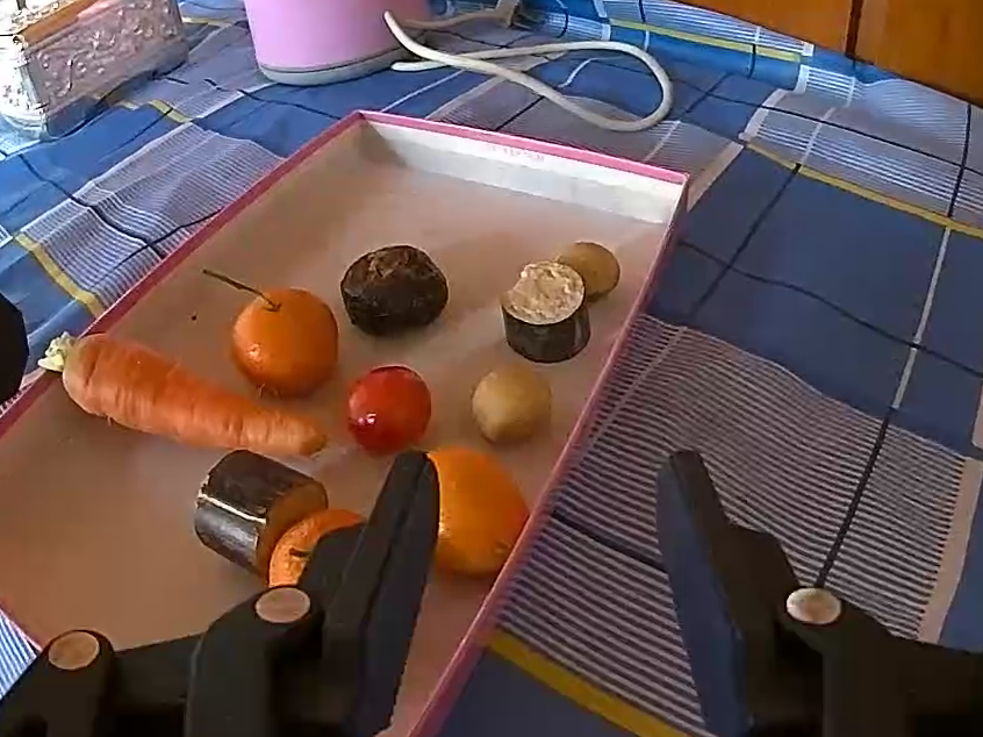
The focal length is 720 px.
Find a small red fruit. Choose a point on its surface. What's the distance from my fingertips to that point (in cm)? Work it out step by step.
Where the fingertips would meet: pixel (552, 474), depth ≈ 12.9 cm
Small red fruit: pixel (389, 403), depth ≈ 22.8 cm
Ahead = object depth − fingertip depth = 22.8 − 12.9 = 9.9 cm
Right of the fingertips ≈ -5.2 cm
Down from the fingertips ≈ 0.5 cm
Straight-line distance = √(ahead² + right² + down²) = √(9.9² + (-5.2)² + 0.5²) = 11.2 cm
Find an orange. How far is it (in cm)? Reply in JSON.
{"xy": [480, 503], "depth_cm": 19.1}
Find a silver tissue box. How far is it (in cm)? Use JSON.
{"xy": [61, 57], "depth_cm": 46.1}
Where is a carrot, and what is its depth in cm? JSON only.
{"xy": [126, 383], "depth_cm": 21.4}
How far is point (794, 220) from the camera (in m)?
0.358
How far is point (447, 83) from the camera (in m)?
0.485
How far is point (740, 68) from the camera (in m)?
0.517
